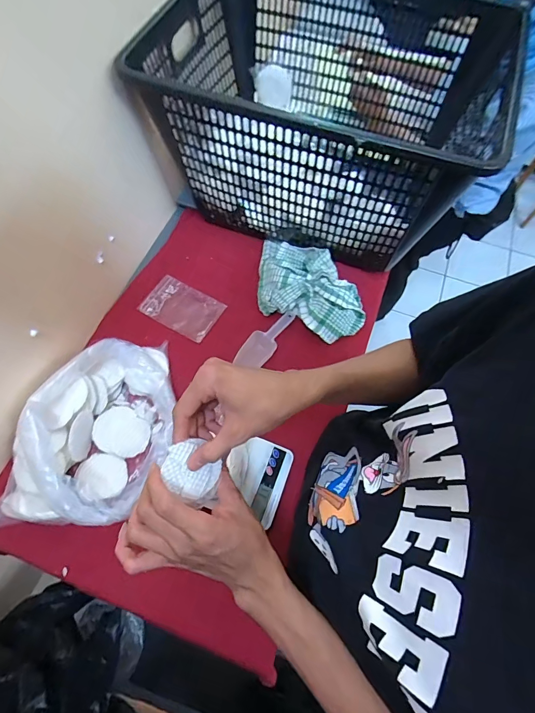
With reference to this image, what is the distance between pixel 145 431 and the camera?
61.3cm

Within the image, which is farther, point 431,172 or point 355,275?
point 355,275

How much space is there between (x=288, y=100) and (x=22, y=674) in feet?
3.949

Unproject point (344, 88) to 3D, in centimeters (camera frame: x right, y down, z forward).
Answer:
(16.9, -58.8, 78.8)

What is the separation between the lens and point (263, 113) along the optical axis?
48.1 centimetres

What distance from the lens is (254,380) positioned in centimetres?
33.6

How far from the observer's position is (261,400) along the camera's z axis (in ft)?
1.077

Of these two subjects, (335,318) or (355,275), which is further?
(355,275)

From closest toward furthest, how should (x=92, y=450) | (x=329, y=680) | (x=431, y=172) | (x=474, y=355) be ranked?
(x=474, y=355) < (x=329, y=680) < (x=431, y=172) < (x=92, y=450)

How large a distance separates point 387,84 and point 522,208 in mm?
1643

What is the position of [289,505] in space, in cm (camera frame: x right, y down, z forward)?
(3.4, 23.5, 56.8)

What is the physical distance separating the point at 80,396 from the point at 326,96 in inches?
32.19

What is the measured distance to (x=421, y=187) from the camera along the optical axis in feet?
1.676

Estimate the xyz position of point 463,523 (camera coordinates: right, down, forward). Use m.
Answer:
(0.132, 0.112, 0.242)

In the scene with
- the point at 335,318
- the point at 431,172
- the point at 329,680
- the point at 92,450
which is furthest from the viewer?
the point at 335,318

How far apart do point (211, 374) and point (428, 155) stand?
15.37 inches

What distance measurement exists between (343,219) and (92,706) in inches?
37.02

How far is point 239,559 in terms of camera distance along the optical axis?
351mm

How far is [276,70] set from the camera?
31.15 inches

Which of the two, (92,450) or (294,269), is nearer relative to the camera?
(92,450)

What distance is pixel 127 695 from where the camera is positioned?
643mm

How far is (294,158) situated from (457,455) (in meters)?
0.469

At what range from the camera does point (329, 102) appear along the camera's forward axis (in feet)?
2.696
